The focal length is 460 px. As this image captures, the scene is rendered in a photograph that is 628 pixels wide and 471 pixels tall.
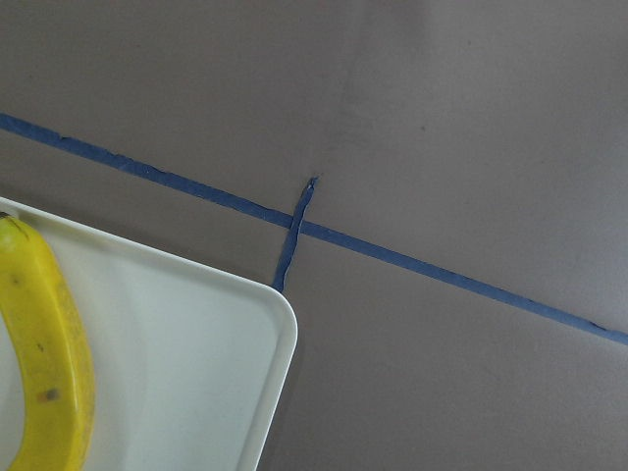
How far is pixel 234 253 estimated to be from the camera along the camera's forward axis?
0.33 meters

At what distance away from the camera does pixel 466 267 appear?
1.245ft

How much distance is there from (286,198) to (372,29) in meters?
0.16

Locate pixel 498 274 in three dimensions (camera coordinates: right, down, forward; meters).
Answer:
(0.157, 0.031, 0.388)

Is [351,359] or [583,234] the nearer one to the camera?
[351,359]

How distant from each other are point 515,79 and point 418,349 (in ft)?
0.83

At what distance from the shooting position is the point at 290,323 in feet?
1.06

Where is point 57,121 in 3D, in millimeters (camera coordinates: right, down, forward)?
(-168, -77, 298)

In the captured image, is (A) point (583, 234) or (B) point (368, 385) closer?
(B) point (368, 385)

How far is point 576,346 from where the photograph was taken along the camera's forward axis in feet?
1.33

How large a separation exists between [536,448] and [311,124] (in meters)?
0.33

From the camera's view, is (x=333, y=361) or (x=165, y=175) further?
(x=333, y=361)

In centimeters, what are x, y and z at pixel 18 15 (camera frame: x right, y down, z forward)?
(-19.3, -14.6, 29.5)

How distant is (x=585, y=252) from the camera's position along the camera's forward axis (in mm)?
416

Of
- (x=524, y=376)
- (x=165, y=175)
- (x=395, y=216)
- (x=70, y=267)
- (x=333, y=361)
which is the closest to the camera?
(x=70, y=267)

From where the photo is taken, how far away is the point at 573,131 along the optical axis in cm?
42.2

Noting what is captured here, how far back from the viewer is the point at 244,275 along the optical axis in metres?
0.33

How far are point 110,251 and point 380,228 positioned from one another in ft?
0.64

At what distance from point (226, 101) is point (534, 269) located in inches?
11.56

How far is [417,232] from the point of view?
369 millimetres

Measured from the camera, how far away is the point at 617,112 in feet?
1.44

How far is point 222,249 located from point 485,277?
0.718 ft

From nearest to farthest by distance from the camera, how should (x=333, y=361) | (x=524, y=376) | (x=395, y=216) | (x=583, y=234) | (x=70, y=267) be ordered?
(x=70, y=267)
(x=333, y=361)
(x=395, y=216)
(x=524, y=376)
(x=583, y=234)
